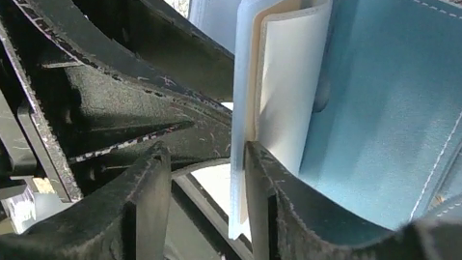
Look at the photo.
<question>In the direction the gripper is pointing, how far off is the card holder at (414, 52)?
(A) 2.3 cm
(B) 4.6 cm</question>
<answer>A</answer>
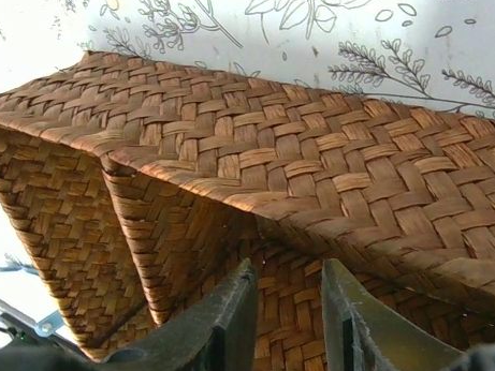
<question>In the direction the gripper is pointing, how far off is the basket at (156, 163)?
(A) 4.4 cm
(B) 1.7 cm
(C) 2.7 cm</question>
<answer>C</answer>
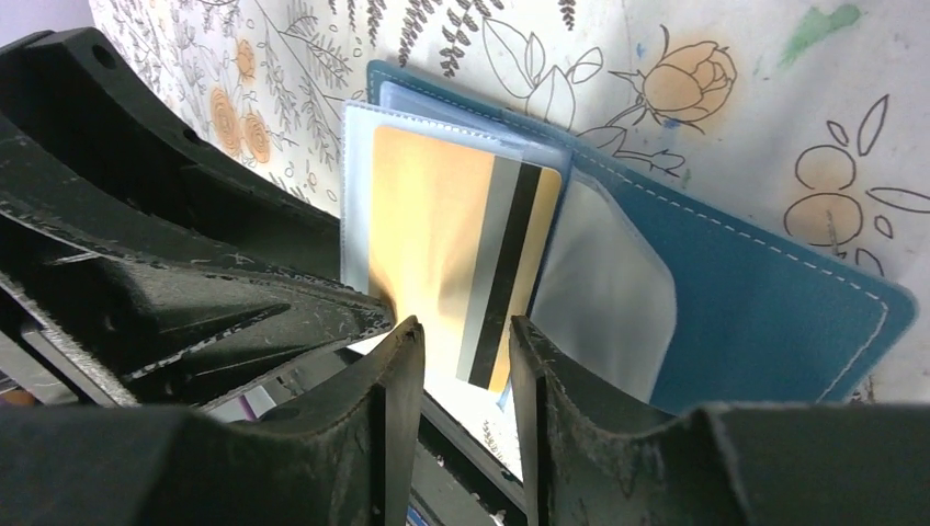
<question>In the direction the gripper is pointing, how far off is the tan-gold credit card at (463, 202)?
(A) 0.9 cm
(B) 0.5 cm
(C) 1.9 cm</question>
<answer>C</answer>
